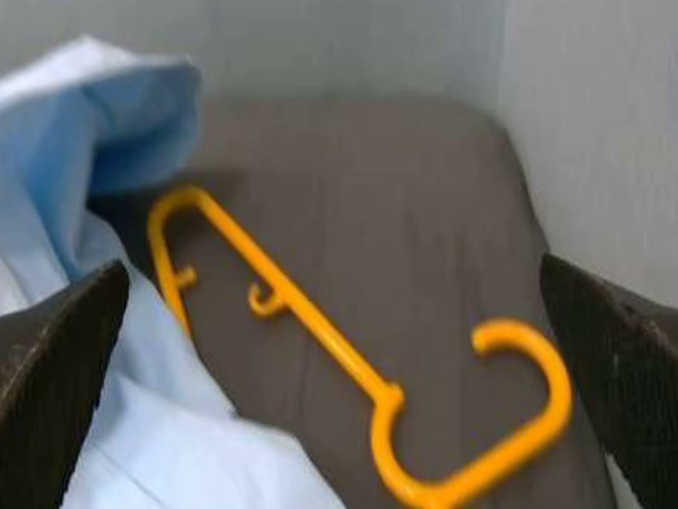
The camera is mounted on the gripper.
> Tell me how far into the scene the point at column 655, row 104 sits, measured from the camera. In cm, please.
25.0 centimetres
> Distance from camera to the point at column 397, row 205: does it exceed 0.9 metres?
no
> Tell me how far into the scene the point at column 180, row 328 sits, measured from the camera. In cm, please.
32.8 centimetres
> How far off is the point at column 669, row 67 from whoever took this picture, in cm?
24.1 centimetres
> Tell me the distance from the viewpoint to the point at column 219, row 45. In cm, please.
50.8 centimetres
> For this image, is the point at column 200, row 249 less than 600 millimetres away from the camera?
yes
